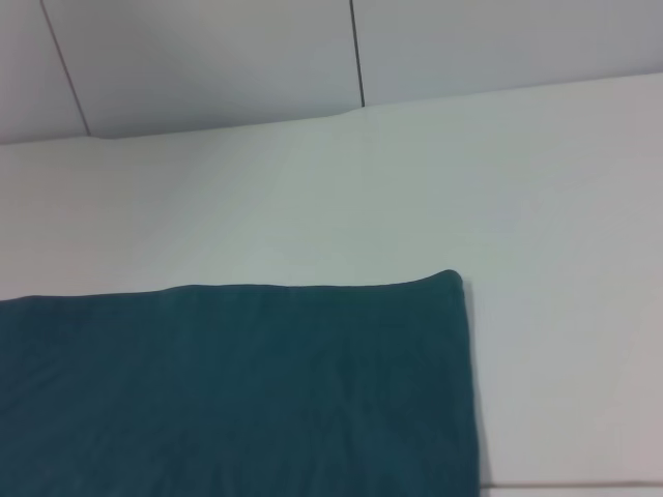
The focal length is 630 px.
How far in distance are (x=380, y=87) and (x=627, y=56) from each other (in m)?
0.294

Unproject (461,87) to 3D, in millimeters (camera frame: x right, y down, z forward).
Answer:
(157, -207, 796)

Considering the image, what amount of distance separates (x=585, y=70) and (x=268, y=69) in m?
0.389

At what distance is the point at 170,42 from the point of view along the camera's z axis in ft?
2.571

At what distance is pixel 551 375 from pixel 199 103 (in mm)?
608

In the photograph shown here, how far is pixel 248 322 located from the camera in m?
0.453

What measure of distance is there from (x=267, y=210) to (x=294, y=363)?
0.769 feet

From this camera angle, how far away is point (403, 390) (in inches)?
14.65

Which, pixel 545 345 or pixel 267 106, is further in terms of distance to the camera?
pixel 267 106

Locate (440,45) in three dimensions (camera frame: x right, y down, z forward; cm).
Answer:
(12.6, -25.1, 76.8)

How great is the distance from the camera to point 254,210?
24.10 inches

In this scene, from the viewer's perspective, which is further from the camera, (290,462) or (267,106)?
(267,106)

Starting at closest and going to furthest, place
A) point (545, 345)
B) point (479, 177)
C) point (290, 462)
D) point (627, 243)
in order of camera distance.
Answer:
1. point (290, 462)
2. point (545, 345)
3. point (627, 243)
4. point (479, 177)

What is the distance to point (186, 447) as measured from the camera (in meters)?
0.359

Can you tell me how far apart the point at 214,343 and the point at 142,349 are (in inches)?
2.07

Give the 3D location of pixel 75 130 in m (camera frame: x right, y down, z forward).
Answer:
(-0.363, -0.167, 0.878)

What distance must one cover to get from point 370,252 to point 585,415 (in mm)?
222

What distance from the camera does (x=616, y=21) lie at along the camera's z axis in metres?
0.735

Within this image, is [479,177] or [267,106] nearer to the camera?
[479,177]

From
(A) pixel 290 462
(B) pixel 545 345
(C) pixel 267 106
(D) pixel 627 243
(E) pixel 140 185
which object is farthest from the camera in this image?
(C) pixel 267 106

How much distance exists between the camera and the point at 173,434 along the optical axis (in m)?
0.370

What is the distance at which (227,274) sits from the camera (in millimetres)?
516

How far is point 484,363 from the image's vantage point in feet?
1.261
